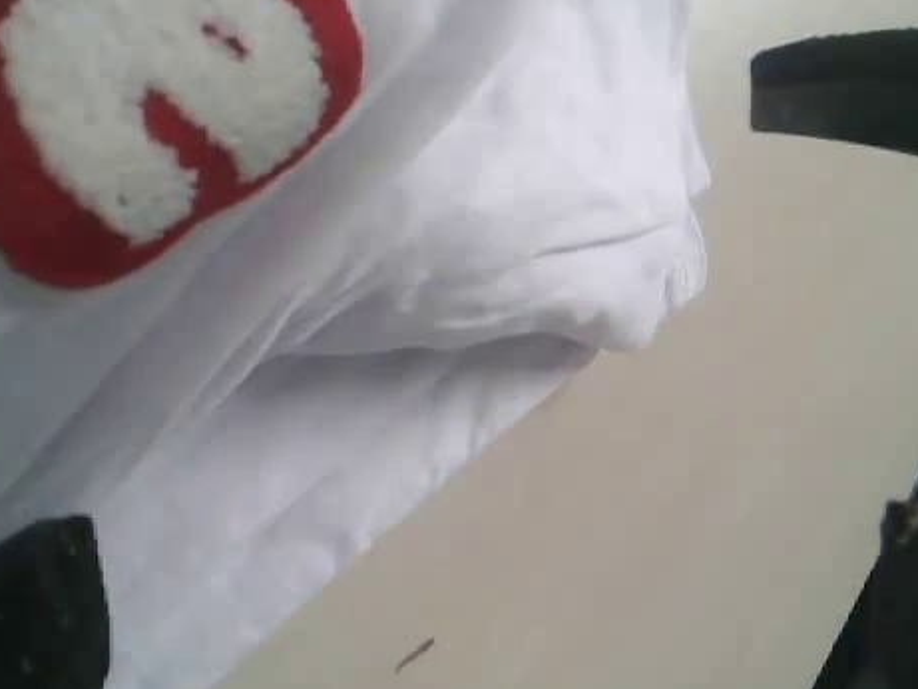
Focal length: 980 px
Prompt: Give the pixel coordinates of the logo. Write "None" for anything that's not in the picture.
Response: x=104, y=64

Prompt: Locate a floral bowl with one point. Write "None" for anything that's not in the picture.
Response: None

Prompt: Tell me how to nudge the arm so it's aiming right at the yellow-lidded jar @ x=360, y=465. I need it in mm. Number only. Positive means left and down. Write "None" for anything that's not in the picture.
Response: None

